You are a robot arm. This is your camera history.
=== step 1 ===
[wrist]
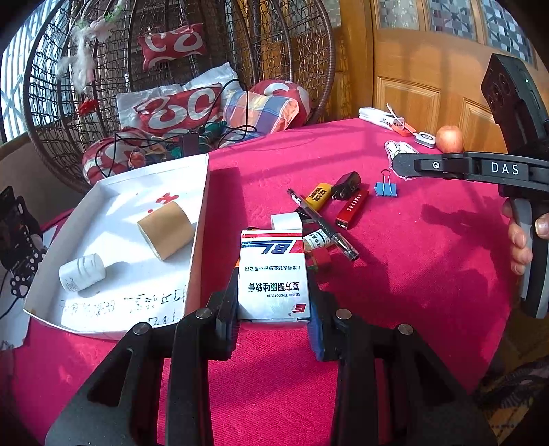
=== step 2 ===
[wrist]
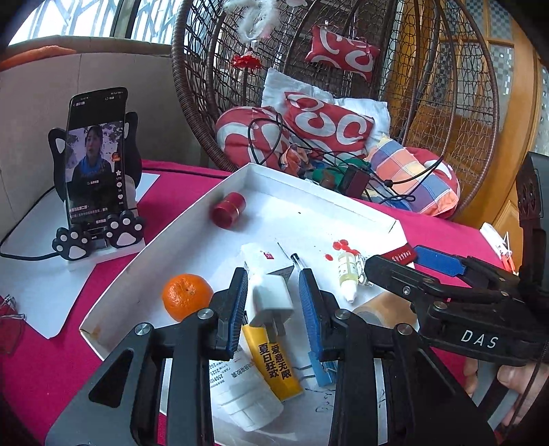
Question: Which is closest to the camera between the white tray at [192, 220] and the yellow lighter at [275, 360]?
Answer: yellow lighter

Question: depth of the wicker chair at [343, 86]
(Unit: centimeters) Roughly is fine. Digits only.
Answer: 81

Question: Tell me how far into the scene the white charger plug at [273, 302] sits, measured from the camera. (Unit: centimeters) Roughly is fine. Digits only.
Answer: 13

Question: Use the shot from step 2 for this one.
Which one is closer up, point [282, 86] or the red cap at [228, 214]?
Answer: red cap at [228, 214]

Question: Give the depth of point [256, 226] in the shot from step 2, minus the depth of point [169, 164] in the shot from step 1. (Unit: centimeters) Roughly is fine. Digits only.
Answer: -8

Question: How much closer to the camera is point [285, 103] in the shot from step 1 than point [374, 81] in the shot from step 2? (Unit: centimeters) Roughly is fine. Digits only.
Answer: 24

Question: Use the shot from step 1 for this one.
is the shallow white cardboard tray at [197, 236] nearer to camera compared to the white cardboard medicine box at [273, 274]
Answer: No.

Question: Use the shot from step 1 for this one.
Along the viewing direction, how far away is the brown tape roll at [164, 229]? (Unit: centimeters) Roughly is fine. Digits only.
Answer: 19

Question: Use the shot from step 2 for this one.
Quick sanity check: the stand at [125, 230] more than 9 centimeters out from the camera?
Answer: Yes.

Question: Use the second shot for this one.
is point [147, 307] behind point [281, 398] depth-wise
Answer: Yes.

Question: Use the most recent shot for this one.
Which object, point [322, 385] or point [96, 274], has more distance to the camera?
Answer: point [96, 274]

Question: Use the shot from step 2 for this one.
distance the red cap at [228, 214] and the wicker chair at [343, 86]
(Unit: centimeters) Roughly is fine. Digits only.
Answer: 95

